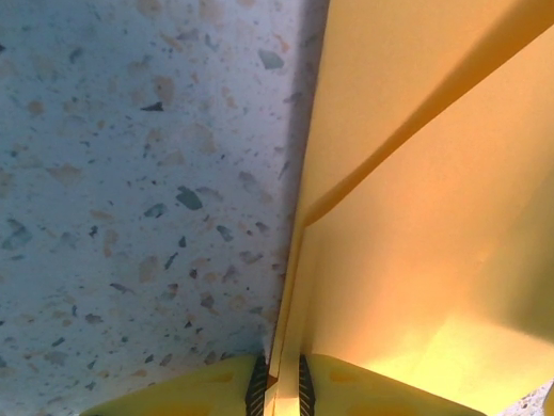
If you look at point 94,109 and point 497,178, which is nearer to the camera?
point 94,109

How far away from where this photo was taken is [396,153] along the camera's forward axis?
0.078 meters

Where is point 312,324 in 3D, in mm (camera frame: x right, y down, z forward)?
(8, 25, 88)

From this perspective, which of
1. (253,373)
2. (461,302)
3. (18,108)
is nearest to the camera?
(18,108)

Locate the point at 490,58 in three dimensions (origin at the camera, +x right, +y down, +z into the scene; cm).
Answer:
(4.0, -2.8, 7.8)

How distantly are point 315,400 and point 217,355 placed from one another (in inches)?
1.03

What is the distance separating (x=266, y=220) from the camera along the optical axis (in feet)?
0.256

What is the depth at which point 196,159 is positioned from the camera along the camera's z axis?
69 millimetres

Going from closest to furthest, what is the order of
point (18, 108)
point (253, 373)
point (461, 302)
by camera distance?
point (18, 108), point (253, 373), point (461, 302)

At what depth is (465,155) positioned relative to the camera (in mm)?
84

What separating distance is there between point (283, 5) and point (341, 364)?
0.065 m

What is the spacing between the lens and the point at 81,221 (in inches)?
2.62

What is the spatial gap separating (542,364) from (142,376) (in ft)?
0.396

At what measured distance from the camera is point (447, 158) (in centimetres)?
8.2

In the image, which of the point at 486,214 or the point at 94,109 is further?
the point at 486,214

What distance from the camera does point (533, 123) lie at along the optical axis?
87 millimetres

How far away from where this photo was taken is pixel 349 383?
0.239 feet

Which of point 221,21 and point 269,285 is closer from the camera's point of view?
point 221,21

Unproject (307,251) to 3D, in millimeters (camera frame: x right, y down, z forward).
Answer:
(6, 8, 81)

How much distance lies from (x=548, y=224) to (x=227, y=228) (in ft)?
0.270

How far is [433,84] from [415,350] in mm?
64

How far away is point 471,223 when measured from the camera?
9.1cm

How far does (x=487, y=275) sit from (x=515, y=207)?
1.8cm
